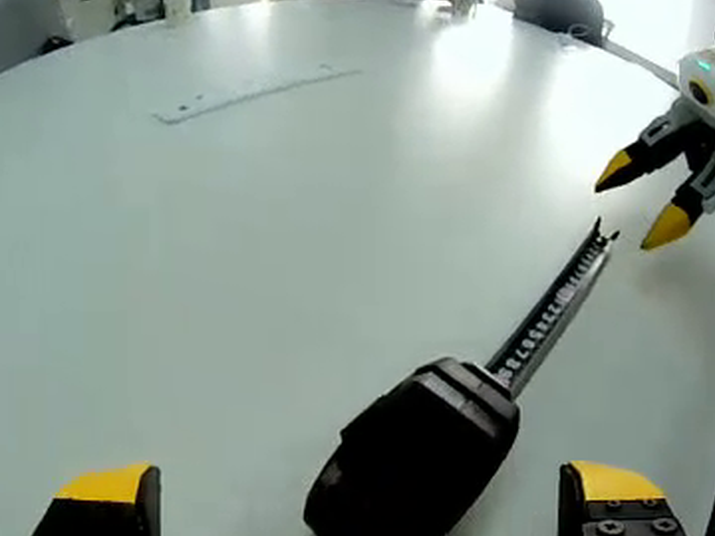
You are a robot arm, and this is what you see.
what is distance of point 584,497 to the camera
8.2 cm
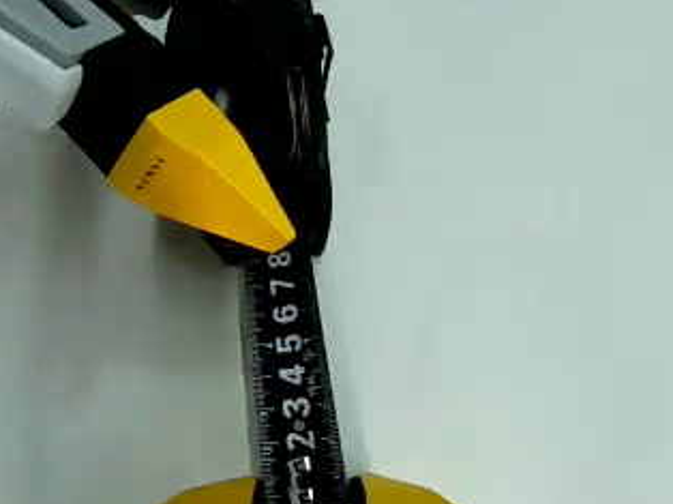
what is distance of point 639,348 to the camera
14.1 cm
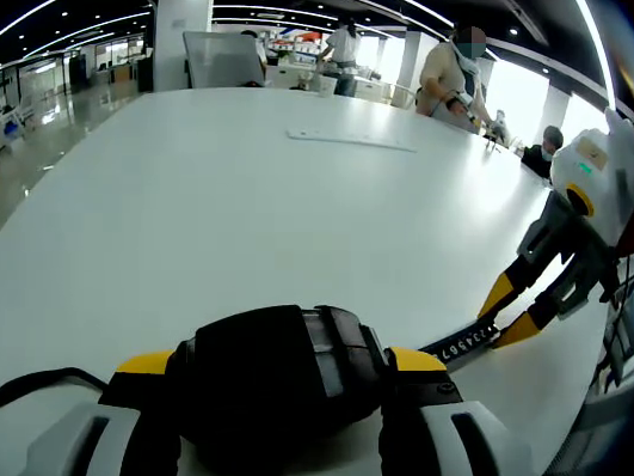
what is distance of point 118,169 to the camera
27.0 cm
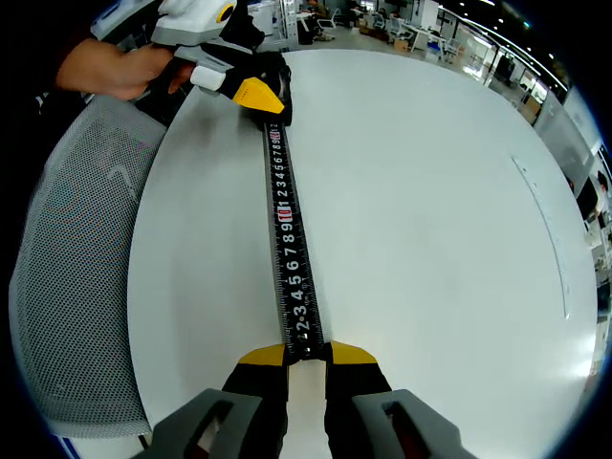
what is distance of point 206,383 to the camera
11.6 cm
